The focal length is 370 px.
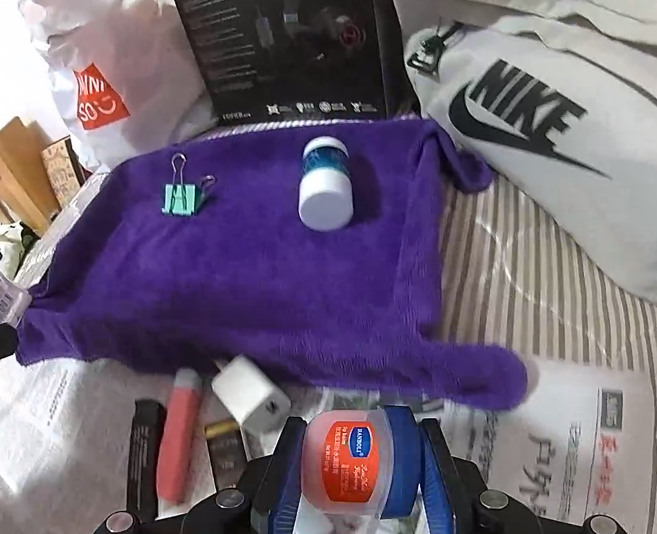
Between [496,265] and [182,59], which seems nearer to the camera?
[496,265]

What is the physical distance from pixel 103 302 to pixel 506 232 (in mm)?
317

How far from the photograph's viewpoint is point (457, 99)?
0.260 meters

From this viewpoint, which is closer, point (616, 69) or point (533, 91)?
point (616, 69)

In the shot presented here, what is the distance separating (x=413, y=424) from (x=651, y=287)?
0.191 metres

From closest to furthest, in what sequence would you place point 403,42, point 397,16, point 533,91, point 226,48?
point 533,91, point 397,16, point 403,42, point 226,48

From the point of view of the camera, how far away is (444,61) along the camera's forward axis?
265 millimetres

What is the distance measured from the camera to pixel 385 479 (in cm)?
9.2

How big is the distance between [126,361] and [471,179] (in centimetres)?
28.0

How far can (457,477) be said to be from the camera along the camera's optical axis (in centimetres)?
7.6

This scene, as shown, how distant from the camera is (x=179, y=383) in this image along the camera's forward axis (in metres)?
0.196

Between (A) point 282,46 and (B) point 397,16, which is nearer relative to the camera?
(B) point 397,16

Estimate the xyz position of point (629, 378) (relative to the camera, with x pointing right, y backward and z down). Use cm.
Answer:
(15.6, -14.0, 5.1)

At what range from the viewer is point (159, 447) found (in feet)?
0.574

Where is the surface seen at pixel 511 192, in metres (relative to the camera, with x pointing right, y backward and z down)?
(0.140, -0.263, -0.064)

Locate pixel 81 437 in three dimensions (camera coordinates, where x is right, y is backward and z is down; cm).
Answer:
(-17.6, -19.7, 10.7)

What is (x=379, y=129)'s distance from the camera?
285mm

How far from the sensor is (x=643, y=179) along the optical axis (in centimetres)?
14.0

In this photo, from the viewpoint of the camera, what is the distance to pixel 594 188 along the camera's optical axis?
17.5 centimetres

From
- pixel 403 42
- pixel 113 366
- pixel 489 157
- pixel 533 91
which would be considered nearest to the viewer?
pixel 533 91

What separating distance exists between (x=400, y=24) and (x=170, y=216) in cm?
27.8

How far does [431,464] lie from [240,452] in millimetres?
113

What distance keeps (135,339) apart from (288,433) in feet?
0.471
